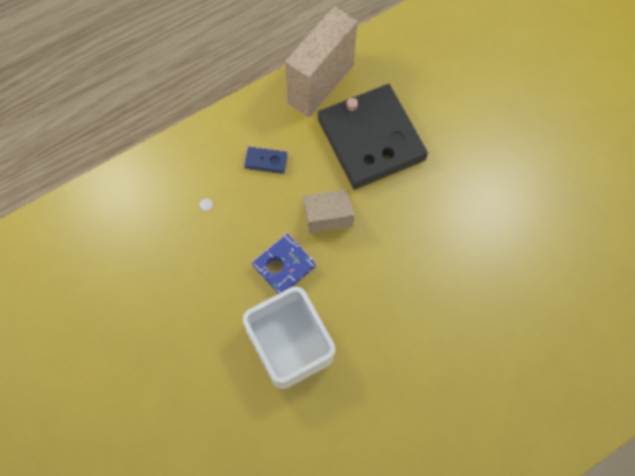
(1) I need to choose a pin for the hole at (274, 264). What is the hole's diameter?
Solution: 1.0in
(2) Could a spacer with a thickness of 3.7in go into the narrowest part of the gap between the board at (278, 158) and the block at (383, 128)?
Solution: Nope
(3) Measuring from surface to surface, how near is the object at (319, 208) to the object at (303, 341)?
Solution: 3.8in
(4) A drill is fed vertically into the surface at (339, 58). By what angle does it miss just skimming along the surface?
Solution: 0°
